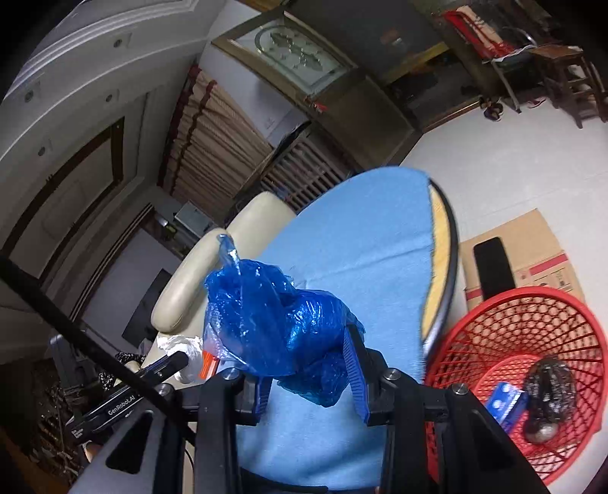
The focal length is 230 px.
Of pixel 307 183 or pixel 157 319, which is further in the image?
pixel 307 183

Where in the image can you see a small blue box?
[505,403]

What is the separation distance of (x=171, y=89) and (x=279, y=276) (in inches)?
144.39

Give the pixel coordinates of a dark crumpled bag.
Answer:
(549,391)

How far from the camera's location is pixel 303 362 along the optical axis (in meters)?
0.104

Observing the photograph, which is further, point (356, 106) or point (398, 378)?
point (356, 106)

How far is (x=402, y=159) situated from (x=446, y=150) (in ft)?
1.719

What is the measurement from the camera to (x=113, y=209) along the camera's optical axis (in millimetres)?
3041

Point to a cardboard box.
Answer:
[532,243]

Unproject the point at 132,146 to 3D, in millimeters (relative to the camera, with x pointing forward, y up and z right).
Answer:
(2520, 1897, -2754)

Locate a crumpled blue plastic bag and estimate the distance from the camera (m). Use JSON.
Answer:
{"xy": [274, 323], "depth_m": 0.099}

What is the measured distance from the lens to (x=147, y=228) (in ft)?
12.725

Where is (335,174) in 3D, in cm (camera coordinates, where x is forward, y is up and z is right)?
(214.4, 90.4, 27.7)

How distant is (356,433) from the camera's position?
17.9 centimetres

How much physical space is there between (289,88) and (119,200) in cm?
366.8

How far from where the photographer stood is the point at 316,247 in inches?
20.69

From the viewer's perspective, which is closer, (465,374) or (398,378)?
(398,378)

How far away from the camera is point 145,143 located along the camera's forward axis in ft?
8.967

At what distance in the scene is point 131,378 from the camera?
53mm

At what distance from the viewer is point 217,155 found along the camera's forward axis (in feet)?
10.336

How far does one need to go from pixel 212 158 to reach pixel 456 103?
3.476 metres

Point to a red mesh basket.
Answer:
[532,312]
